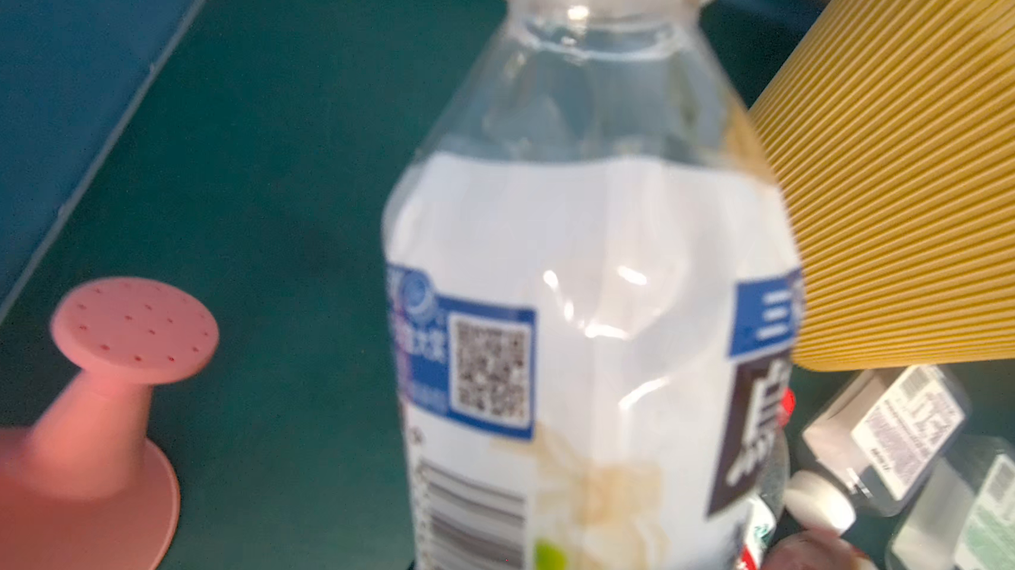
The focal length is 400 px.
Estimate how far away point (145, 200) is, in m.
0.247
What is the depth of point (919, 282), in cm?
20.7
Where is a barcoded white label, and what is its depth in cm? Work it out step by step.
Position in the image: (915, 415)
Endpoints: (877, 400), (937, 451)
Size in the image = √((937 − 877)² + (451 − 400)²) = 79 px
Actual size ≈ 5.5 cm
Depth = focal length × actual size / size in the image = 400 × 5.5 / 79 = 27.8 cm
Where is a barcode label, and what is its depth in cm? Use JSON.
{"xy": [476, 535], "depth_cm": 5.5}
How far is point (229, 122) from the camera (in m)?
0.267
